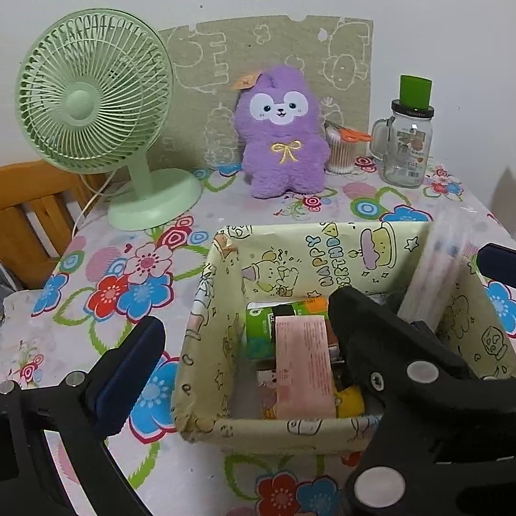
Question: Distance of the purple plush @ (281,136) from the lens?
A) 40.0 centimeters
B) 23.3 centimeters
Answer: A

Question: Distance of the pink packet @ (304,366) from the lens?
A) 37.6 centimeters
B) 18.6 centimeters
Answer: B

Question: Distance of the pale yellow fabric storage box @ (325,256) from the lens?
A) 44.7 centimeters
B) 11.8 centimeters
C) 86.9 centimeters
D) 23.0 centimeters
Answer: D

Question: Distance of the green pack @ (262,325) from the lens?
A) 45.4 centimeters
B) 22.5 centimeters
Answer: B

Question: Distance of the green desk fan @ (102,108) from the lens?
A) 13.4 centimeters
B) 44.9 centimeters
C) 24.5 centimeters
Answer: C

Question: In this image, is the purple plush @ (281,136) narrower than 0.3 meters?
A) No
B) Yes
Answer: B

